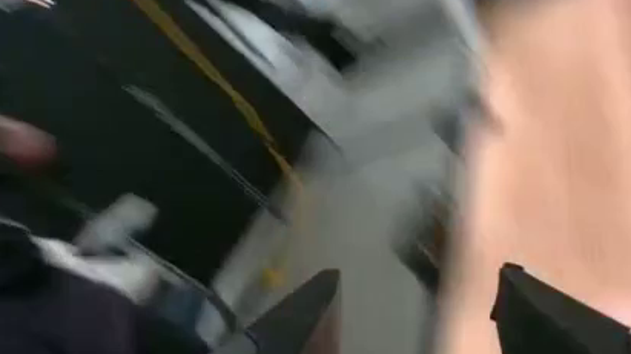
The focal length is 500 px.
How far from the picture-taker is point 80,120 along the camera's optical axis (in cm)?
225.8

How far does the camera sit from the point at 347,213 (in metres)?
2.07

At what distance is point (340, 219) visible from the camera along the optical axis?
2.07 metres

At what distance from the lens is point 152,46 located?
95.54 inches

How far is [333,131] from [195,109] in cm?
73.2

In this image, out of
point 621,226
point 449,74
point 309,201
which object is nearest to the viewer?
point 621,226

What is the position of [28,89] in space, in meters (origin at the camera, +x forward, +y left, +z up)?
(2.189, 1.164, 0.353)

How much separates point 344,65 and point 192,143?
1714 millimetres

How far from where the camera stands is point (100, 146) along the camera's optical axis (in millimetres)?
2274

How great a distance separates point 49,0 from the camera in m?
2.24

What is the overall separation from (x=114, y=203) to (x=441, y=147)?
2000 millimetres

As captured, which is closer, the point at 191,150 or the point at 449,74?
the point at 449,74

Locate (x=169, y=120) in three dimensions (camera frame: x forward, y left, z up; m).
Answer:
(2.411, 0.665, 0.258)

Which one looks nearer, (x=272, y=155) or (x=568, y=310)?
(x=568, y=310)

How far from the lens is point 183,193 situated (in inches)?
94.08

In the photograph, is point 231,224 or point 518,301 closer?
point 518,301

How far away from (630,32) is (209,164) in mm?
2169

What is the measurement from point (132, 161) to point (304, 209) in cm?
79.0

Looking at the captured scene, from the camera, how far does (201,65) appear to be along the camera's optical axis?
2516 mm

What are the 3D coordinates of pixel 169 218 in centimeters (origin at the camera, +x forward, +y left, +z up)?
(234.5, 65.4, -19.3)

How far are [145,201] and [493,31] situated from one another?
77.90 inches

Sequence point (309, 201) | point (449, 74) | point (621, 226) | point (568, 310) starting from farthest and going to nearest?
1. point (309, 201)
2. point (449, 74)
3. point (621, 226)
4. point (568, 310)

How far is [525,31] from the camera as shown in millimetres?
566
